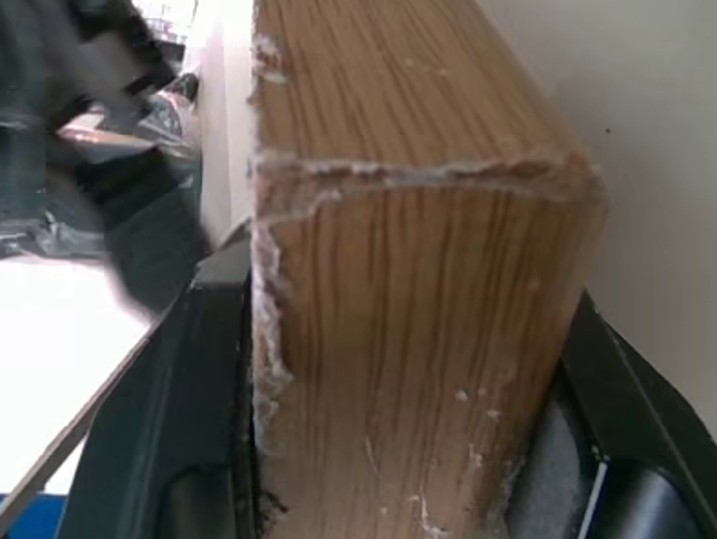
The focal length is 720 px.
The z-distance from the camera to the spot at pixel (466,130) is 0.063 m.
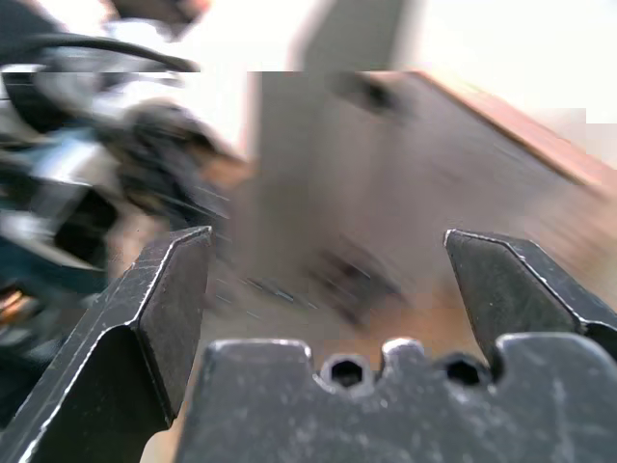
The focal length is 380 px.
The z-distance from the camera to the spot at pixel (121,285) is 0.069 m.
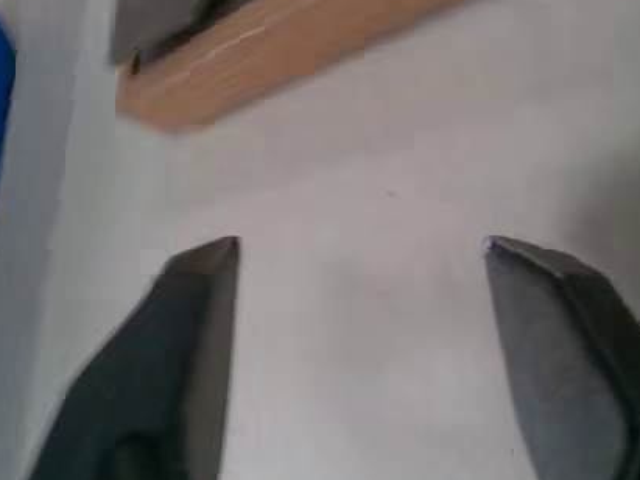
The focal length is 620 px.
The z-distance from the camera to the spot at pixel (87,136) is 0.255 m.
